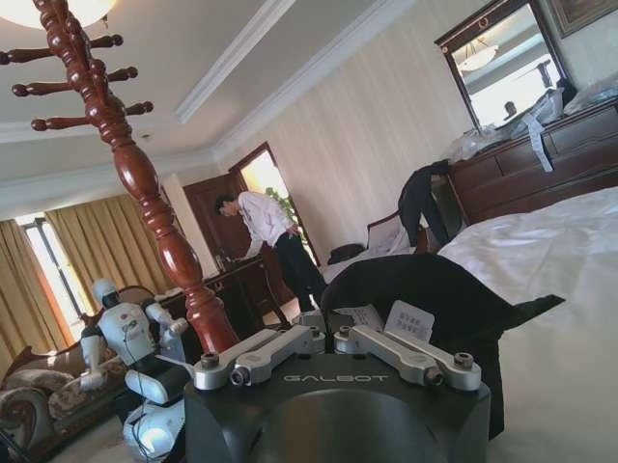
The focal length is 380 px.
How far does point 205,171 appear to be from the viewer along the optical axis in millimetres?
5424

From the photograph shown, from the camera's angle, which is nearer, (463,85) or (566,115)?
(566,115)

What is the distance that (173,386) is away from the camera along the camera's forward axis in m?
2.207

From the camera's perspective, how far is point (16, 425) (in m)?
2.824

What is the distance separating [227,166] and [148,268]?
6.041 ft

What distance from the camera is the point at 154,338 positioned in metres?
2.716

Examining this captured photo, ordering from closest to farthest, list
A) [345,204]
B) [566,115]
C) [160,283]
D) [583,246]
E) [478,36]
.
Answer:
[583,246], [566,115], [478,36], [345,204], [160,283]

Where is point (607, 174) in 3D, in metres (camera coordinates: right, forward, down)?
(1.903, 2.339, -0.383)

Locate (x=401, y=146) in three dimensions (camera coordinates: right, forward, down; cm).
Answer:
(95.4, 370.1, -87.4)

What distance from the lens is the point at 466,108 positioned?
10.349ft

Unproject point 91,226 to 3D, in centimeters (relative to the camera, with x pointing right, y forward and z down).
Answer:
(-278.6, 492.5, -11.7)

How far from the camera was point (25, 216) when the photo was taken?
441.2 cm

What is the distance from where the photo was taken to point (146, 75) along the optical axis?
321.6 centimetres

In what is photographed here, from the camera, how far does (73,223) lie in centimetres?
480.4

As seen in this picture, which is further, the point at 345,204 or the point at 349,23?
the point at 345,204

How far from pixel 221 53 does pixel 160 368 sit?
105.97 inches

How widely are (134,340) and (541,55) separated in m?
3.496

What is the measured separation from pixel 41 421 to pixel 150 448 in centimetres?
142.0

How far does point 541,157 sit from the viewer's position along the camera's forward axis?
2505mm

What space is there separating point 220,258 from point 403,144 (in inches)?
108.95

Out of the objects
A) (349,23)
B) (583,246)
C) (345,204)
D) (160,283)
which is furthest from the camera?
(160,283)

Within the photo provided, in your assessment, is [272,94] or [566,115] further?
[272,94]

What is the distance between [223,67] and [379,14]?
1523 mm
